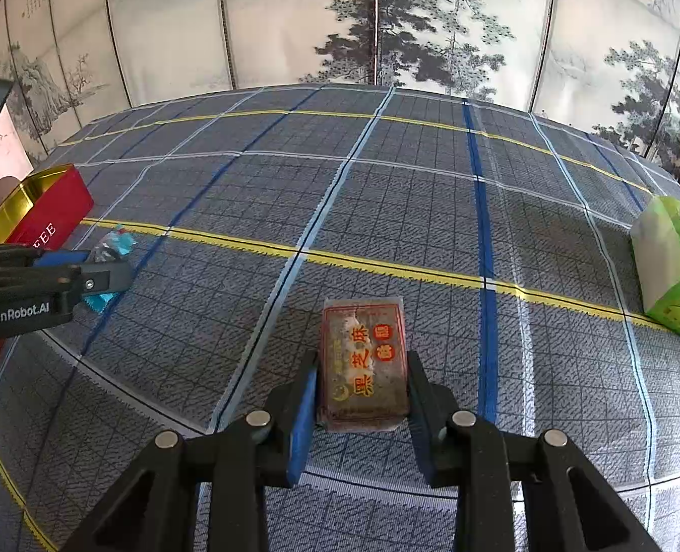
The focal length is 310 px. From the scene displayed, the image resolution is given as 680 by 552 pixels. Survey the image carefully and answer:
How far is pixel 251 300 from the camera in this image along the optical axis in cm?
15.2

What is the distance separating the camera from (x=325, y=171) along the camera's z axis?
0.228 meters

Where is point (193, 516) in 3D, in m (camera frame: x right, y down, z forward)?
(-0.037, 0.058, 0.052)

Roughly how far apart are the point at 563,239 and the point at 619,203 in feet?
0.443

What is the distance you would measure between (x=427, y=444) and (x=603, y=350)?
12.8cm

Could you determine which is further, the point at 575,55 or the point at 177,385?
the point at 575,55

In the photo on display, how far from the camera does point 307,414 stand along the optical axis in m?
0.084

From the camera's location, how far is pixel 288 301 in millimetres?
151

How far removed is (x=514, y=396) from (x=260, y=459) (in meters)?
0.105

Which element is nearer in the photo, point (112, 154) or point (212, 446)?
point (212, 446)

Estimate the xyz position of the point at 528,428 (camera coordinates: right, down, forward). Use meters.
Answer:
(0.077, 0.064, 0.100)

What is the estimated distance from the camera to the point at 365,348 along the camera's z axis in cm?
10.7

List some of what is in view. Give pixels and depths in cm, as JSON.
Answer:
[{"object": "folding screen", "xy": [375, 20], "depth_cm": 61.0}]

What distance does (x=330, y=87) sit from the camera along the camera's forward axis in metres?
0.392

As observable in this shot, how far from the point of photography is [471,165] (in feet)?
0.762

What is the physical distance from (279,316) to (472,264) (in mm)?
107

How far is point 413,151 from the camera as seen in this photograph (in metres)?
0.247

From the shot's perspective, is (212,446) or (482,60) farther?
(482,60)
